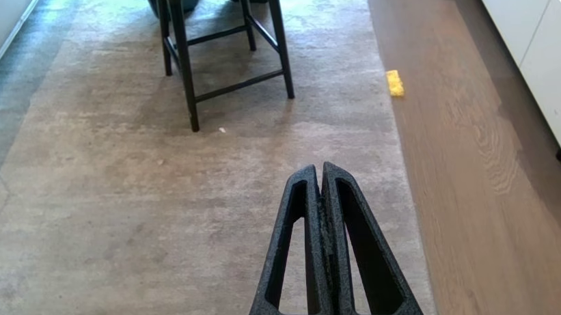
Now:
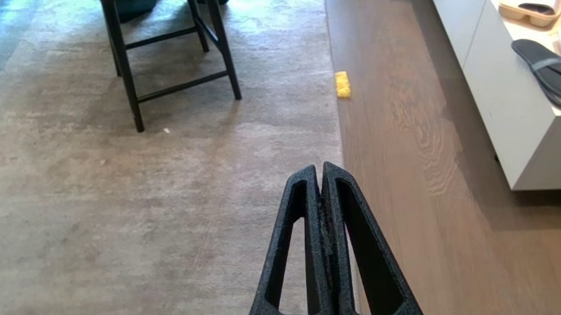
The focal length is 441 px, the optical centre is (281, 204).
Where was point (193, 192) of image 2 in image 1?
[256, 192]
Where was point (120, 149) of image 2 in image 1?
[177, 149]
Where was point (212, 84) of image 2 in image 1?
[264, 83]
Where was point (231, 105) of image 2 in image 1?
[285, 104]
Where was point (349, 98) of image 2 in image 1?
[403, 97]
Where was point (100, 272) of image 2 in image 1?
[169, 273]
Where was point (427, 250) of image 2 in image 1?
[498, 249]
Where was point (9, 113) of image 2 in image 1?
[61, 113]
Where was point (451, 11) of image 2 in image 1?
[503, 8]
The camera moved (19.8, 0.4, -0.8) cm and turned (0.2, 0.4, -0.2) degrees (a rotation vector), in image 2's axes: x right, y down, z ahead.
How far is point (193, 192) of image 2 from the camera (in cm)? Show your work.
Same point in image 1: (256, 192)
Lens distortion: small
Without the rotation = (256, 192) rotated by (-0.2, -0.4, 0.2) degrees = (253, 193)
Shift in x = 253 − 193 = 60 px
Pixels from centre = 253 − 281 = -28 px
Depth = (focal length × move right − pixels from centre × move ahead) ÷ shift = (441 × 19.8 − (-28) × (-0.8)) ÷ 60 = (8731.8 − 22.4) ÷ 60 = 8709.4 ÷ 60 = 145.2 cm
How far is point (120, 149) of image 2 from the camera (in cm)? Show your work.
Same point in image 1: (177, 149)
Lens distortion: small
Without the rotation = (177, 149) rotated by (-0.2, -0.4, 0.2) degrees = (174, 150)
Shift in x = 174 − 120 = 54 px
Pixels from centre = 174 − 281 = -107 px
Depth = (focal length × move right − pixels from centre × move ahead) ÷ shift = (441 × 19.8 − (-107) × (-0.8)) ÷ 54 = (8731.8 − 85.6) ÷ 54 = 8646.2 ÷ 54 = 160.1 cm
